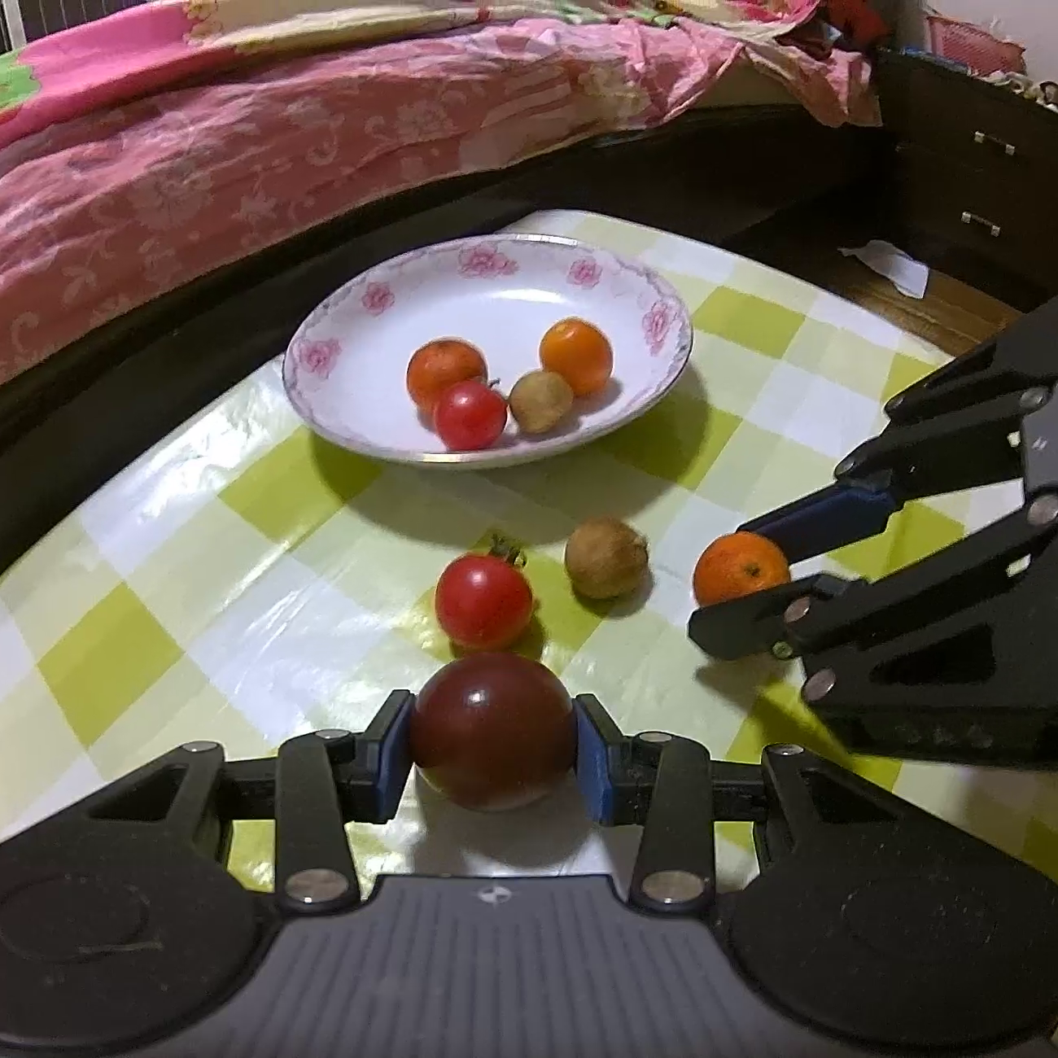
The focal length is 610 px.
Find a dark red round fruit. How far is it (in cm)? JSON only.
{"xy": [490, 732], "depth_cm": 12.5}
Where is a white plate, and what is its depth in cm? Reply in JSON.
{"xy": [495, 291], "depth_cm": 31.4}
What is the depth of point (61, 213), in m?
0.198
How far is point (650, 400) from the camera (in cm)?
21.4
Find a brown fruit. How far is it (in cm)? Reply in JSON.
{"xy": [603, 553], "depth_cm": 19.3}
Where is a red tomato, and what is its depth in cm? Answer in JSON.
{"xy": [468, 413], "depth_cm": 22.8}
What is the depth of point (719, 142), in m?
0.531
